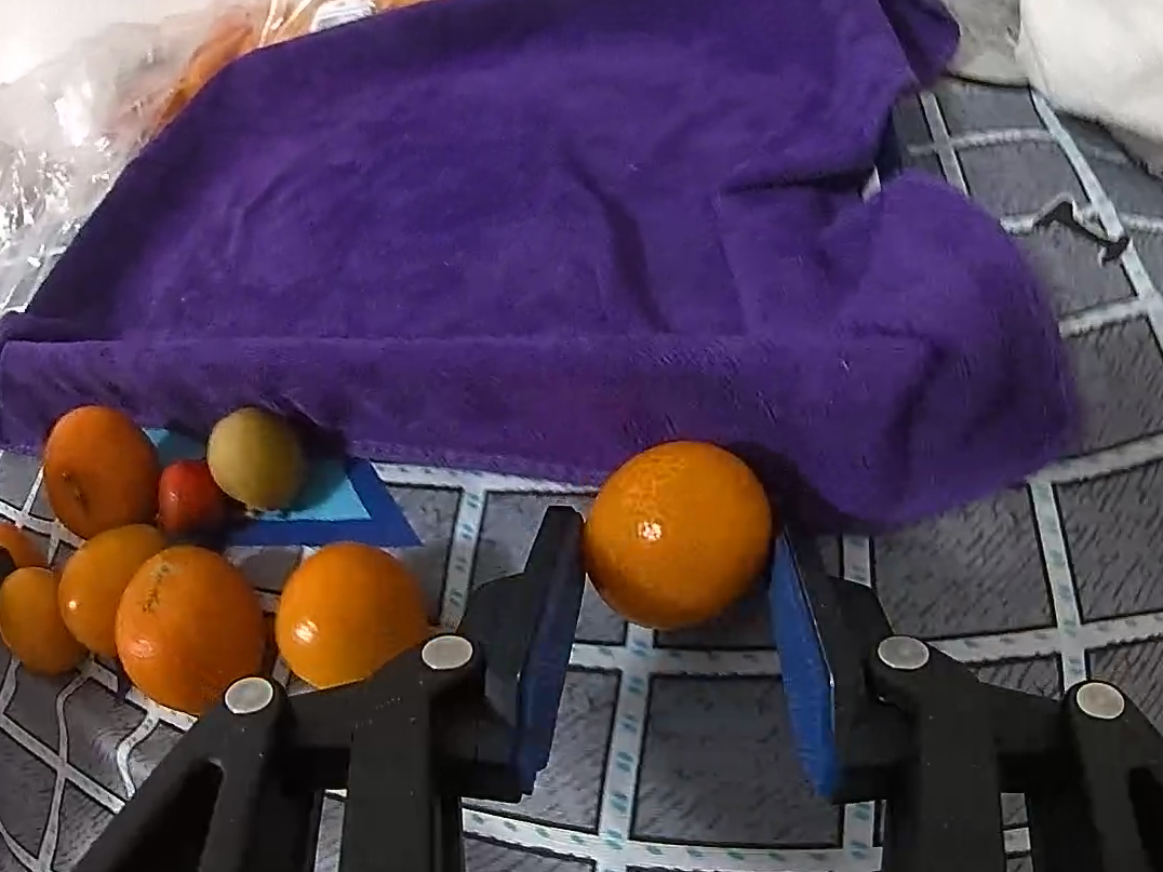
[request] Should a person facing the camera turn left to look at the small red fruit at (189, 501)?
[reply] No
[request] A bar sliding in from the right side of the image would reach which one last, the yellow-green fruit at (256, 458) or the orange at (676, 536)?
[reply] The yellow-green fruit
[request] Which half of the frame is the worse place to drop a tool that must not touch the yellow-green fruit at (256, 458), right or left?
[reply] Left
